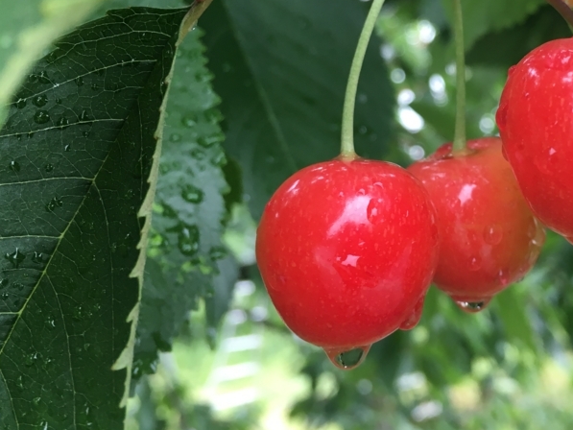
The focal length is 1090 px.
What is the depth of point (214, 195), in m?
0.139
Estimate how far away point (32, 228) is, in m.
0.110
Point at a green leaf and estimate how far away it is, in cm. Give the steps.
Position in the image: (183, 207)
Endpoints: (151, 370), (198, 31)
Apparent size = √((198 − 151)² + (370 − 31)²) = 342 px
Real size ≈ 4.3 cm
Distance from the camera = focal length × real size / apparent size = 1090 × 4.3 / 342 = 13.7 cm
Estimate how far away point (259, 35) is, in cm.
18.2
